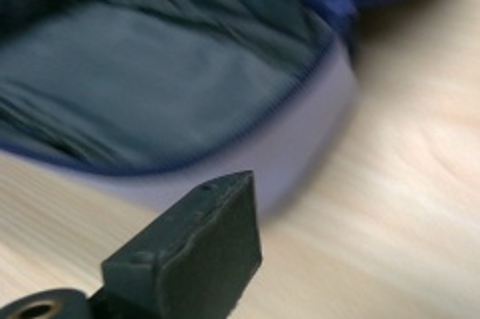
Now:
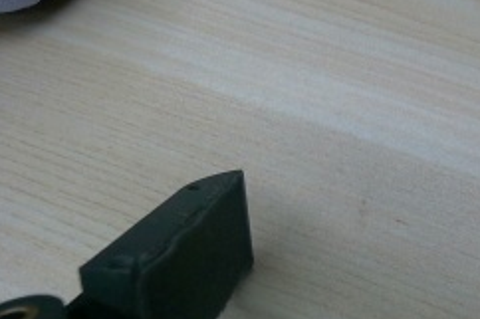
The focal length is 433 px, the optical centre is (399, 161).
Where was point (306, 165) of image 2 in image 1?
out of view
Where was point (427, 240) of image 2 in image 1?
out of view
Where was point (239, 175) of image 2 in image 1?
on the gripper
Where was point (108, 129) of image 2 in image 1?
out of view
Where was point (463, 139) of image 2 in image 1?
out of view
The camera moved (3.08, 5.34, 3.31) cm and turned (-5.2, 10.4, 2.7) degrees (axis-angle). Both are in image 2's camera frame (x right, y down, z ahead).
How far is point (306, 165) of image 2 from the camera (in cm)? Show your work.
Same point in image 1: out of view, so can't triangulate
Depth by eye ≈ 11.3 cm
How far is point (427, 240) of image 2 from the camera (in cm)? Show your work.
Same point in image 1: out of view, so can't triangulate
Depth by eye ≈ 10.4 cm
